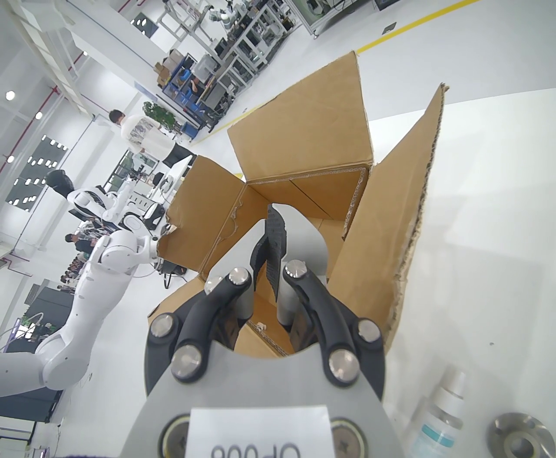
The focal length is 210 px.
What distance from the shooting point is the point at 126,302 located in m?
3.520

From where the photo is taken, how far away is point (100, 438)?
2036 mm

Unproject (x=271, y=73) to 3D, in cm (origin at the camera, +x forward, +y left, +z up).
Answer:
(390.6, -1.1, 287.8)

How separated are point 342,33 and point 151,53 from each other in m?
4.806

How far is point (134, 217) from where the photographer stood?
6.899 ft

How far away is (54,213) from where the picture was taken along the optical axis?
16.030ft

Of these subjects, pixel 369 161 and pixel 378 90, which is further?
pixel 378 90

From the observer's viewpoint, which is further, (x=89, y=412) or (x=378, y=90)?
(x=89, y=412)

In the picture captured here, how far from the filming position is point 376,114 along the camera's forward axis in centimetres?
140.7

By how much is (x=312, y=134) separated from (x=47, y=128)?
8.769m

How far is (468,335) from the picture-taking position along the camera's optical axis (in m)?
0.222

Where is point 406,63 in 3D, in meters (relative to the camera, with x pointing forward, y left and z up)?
(1.409, -0.993, 1.158)

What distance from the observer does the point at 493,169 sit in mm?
273

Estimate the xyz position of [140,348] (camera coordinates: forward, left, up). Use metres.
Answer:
(2.338, 1.513, -1.466)

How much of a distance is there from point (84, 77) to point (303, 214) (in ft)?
27.132

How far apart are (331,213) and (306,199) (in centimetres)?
6.0

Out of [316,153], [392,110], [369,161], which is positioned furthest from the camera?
[392,110]

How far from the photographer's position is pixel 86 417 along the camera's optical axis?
2513 mm

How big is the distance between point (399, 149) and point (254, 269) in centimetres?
15.4

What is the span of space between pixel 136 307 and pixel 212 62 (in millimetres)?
5291

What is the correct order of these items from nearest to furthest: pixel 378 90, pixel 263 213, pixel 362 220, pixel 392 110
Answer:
pixel 362 220 < pixel 263 213 < pixel 392 110 < pixel 378 90

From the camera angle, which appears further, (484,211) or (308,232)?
(484,211)

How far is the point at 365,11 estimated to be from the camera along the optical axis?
228.0 cm
